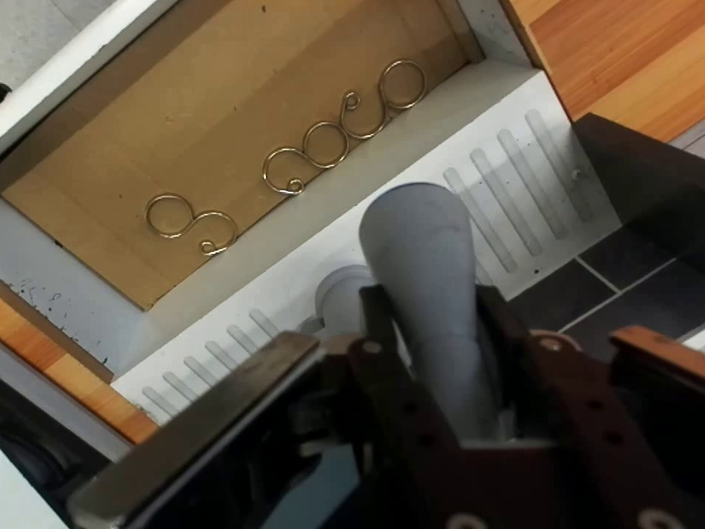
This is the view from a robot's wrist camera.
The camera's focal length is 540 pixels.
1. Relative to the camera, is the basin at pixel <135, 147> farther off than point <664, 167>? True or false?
true
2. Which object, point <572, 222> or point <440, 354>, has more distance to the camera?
point <572, 222>
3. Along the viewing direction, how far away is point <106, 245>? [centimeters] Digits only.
38.2
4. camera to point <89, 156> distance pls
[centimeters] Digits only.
35.4
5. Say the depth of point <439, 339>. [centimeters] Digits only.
13.9
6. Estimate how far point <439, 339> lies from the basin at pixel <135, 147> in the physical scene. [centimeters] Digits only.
29.1
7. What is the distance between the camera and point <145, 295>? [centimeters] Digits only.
40.7
